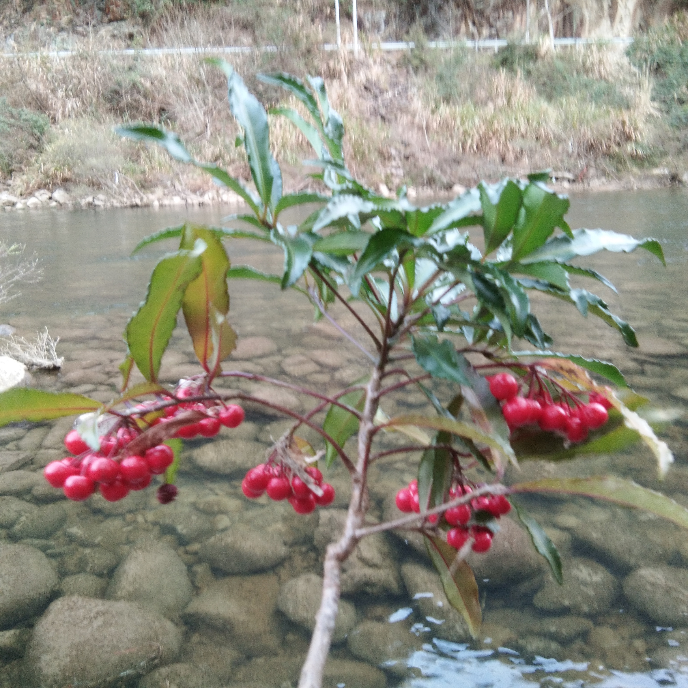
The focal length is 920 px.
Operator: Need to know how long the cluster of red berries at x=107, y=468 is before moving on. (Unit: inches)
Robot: 2.7 inches
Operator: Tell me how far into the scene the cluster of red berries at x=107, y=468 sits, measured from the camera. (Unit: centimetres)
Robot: 47.4 centimetres
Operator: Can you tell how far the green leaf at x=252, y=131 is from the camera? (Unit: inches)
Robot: 19.2 inches
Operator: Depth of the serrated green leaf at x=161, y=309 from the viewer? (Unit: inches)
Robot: 18.6 inches
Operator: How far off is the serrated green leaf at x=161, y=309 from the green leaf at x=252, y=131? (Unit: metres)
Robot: 0.105 metres
